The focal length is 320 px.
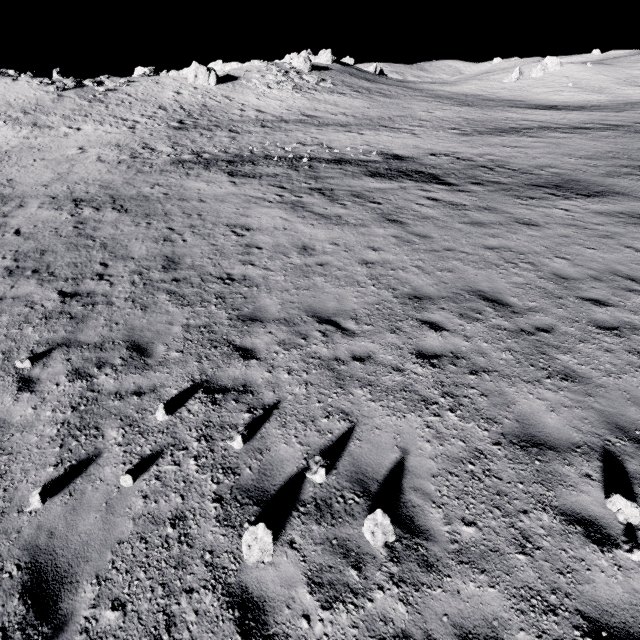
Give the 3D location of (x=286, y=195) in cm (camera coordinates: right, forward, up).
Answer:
(-159, 1520, 591)

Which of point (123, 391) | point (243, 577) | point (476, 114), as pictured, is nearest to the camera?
point (243, 577)

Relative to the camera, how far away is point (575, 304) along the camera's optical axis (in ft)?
25.0

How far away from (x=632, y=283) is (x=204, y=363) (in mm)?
10710

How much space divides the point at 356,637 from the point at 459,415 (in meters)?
3.24

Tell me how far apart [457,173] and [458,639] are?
19.2 meters

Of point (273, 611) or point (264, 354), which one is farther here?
point (264, 354)

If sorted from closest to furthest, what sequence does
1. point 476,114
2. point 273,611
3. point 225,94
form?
point 273,611, point 476,114, point 225,94

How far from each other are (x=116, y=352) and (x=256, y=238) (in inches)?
241

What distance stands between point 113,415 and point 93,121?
38154 mm

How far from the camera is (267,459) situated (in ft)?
15.6

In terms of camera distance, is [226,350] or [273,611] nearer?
[273,611]

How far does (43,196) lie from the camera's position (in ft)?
51.4

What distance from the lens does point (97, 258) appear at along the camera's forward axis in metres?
10.2

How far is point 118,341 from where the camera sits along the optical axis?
6988 millimetres

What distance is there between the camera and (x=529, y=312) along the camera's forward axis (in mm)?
7426

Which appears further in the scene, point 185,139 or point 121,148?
point 185,139

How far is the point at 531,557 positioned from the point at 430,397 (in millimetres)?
2388

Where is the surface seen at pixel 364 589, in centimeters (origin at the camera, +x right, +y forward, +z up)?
(49, 351, -296)

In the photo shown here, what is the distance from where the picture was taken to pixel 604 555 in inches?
145

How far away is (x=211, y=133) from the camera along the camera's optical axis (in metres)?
29.3

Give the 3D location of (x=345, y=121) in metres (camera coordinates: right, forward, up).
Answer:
(2.71, 34.00, 21.09)

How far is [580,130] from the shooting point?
1057 inches
